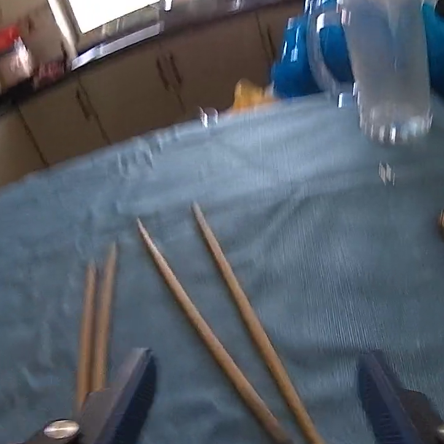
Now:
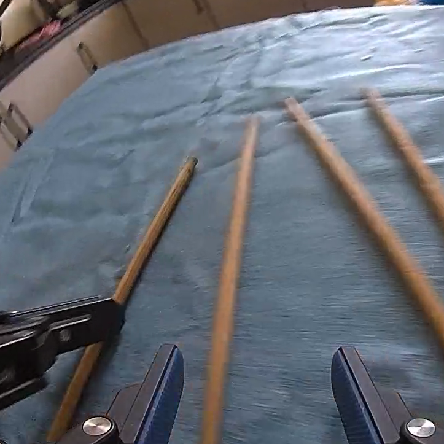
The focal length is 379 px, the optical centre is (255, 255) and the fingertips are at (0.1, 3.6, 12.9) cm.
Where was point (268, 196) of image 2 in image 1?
[126, 302]
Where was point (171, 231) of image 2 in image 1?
[65, 334]
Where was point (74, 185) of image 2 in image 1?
out of view
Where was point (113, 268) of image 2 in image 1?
[29, 367]
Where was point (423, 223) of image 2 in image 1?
[225, 307]
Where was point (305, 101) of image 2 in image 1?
[153, 220]
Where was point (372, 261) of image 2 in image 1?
[191, 337]
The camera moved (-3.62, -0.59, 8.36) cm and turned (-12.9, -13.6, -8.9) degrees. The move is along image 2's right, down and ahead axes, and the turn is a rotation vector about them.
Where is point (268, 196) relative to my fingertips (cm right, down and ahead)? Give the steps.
Same point in image 1: (126, 302)
Lens distortion: too large to triangulate
Estimated depth: about 19.7 cm
Right of the camera = (x - centre x) * depth / focal length = (268 - 255) * 19.7 / 379 = 0.7 cm
Down from the camera = (y - centre y) * depth / focal length = (196 - 255) * 19.7 / 379 = -3.1 cm
Offset = (right, down, depth) - fingertips = (0.7, -3.1, 19.7) - (0.1, 3.6, 12.9) = (0.6, -6.7, 6.8) cm
Is that point where the fingertips would close? no
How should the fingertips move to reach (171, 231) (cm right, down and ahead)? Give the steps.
Same point in image 1: (65, 334)
Lens distortion: too large to triangulate
Estimated depth: about 20.5 cm
Right of the camera = (x - centre x) * depth / focal length = (171 - 255) * 20.5 / 379 = -4.5 cm
Down from the camera = (y - centre y) * depth / focal length = (231 - 255) * 20.5 / 379 = -1.3 cm
Offset = (right, down, depth) - fingertips = (-4.5, -1.3, 20.5) - (0.1, 3.6, 12.9) = (-4.6, -4.9, 7.6) cm
Is that point where the fingertips would close? no
